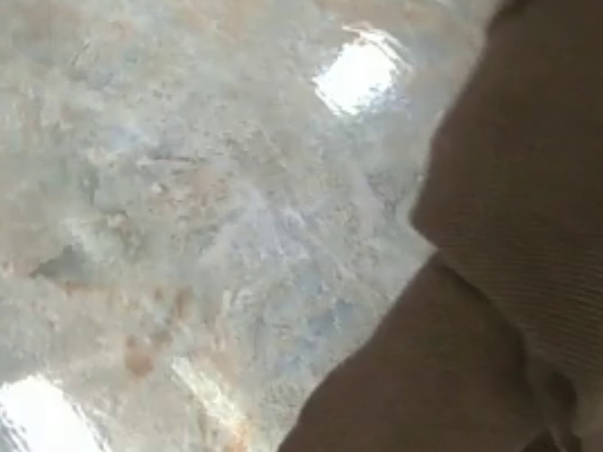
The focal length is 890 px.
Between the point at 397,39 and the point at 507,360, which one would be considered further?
the point at 397,39

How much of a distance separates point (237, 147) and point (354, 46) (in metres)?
0.047

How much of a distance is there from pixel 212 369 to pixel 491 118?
0.121 metres

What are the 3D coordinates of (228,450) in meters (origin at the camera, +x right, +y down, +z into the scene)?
(-0.021, 0.066, 0.259)

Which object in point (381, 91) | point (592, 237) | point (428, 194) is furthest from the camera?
point (381, 91)

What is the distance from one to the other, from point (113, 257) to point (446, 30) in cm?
12.2

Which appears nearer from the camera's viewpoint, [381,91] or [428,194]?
[428,194]

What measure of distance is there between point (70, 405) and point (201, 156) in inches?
3.36

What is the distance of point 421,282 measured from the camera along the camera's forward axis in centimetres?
20.2

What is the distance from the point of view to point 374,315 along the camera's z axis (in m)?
0.255

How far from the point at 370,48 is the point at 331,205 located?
0.049 meters

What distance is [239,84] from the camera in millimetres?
274

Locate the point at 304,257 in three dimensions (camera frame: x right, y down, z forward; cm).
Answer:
(0.1, 0.9, 26.2)

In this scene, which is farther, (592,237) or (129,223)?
(129,223)

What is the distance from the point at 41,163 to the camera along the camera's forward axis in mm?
284

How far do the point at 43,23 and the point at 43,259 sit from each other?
7.7 centimetres

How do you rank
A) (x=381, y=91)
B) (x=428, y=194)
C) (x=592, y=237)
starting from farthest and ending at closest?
(x=381, y=91), (x=428, y=194), (x=592, y=237)

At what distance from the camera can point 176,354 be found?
26.6cm

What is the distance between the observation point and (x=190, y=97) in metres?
0.277

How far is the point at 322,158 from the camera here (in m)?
0.265

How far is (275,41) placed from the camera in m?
0.274

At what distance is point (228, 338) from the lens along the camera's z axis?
0.864 ft

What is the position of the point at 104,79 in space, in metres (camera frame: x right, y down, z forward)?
(-0.062, -0.046, 0.284)
